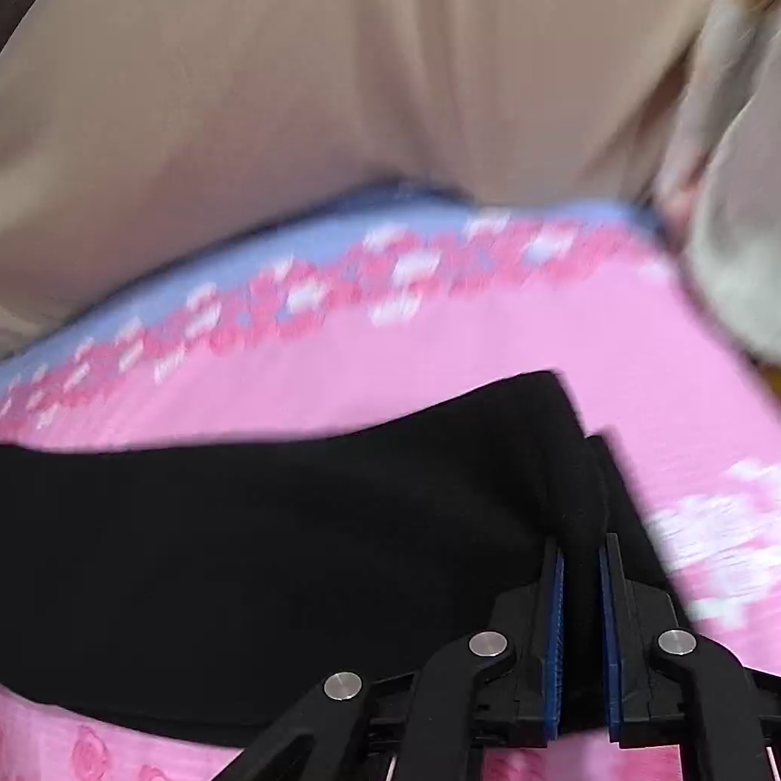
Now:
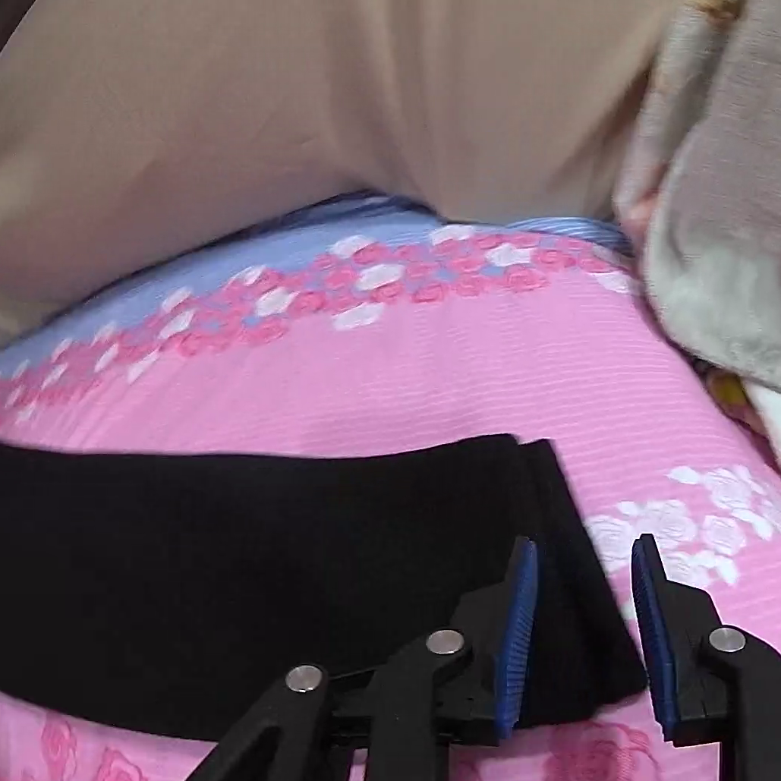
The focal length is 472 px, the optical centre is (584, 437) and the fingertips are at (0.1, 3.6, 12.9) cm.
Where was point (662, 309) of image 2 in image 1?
[711, 299]
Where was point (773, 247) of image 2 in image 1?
out of view
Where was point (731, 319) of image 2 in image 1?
[779, 308]
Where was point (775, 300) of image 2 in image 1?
out of view
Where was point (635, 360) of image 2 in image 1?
[688, 354]
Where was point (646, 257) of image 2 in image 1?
[691, 245]
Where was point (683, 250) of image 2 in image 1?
[728, 239]
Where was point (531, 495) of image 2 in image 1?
[595, 496]
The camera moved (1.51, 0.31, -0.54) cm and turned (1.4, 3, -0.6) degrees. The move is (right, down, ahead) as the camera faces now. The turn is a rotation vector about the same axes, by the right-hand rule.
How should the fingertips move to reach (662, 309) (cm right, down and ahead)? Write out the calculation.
Same point in image 1: (711, 299)
Lens distortion: too large to triangulate
Depth by eye ≈ 29.6 cm
Right of the camera ≈ 5.1 cm
Down from the camera ≈ -8.4 cm
From the fingertips = (right, down, depth) - fingertips = (5.1, -8.4, 29.6) - (0.1, 3.6, 12.9) = (5.0, -12.0, 16.7) cm
Would the fingertips close on that exact spot? no
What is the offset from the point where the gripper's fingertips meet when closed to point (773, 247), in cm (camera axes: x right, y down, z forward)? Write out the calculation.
Same point in image 1: out of view, so can't triangulate
Depth by eye ≈ 25.9 cm
Right of the camera ≈ 11.8 cm
Down from the camera ≈ -11.8 cm
From the fingertips = (right, down, depth) - fingertips = (11.8, -11.8, 25.9) - (0.1, 3.6, 12.9) = (11.7, -15.4, 13.0) cm
Would the fingertips close on that exact spot? no
